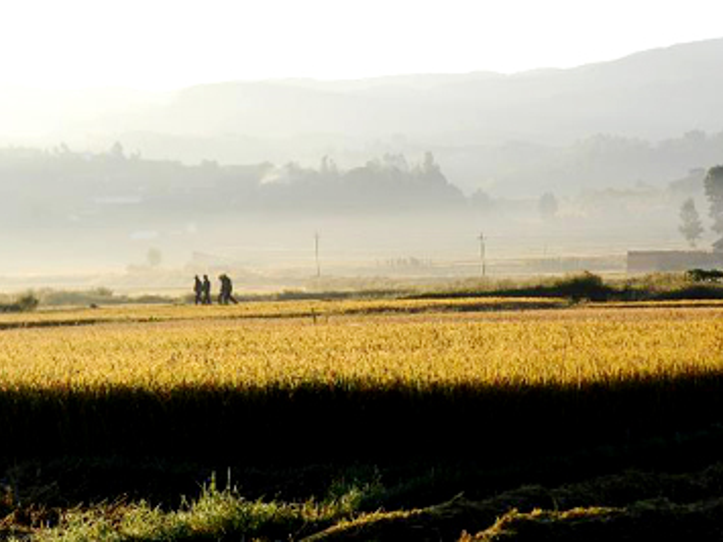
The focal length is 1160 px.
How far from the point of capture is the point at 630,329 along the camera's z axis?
21.7 meters

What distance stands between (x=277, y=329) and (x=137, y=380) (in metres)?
11.3

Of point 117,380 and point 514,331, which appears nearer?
point 117,380

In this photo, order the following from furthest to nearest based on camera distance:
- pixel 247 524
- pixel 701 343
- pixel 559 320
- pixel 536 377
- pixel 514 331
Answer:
pixel 559 320, pixel 514 331, pixel 701 343, pixel 536 377, pixel 247 524

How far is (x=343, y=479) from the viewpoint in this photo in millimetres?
12573

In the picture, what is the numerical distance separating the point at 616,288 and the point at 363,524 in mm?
45480

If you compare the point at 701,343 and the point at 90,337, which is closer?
the point at 701,343

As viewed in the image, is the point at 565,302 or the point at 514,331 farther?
the point at 565,302

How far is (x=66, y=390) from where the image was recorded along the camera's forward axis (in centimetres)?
1542

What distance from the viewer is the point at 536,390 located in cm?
1389

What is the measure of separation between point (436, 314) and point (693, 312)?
844 centimetres

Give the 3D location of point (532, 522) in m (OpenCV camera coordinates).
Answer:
(1.51, 2.22, 10.15)

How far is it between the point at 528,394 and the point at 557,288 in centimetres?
4172

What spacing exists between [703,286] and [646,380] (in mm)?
39967

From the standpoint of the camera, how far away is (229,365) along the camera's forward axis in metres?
16.1

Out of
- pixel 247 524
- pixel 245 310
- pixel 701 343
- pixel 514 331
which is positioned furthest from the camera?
pixel 245 310

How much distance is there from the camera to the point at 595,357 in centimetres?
1574

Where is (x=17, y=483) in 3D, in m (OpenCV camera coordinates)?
(-3.93, 2.44, 13.66)

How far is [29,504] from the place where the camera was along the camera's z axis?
517 inches

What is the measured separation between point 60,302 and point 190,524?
233 feet

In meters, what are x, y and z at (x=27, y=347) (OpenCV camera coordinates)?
(-6.37, 1.46, 22.82)

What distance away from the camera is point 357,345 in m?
19.8

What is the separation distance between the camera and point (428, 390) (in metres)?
14.2
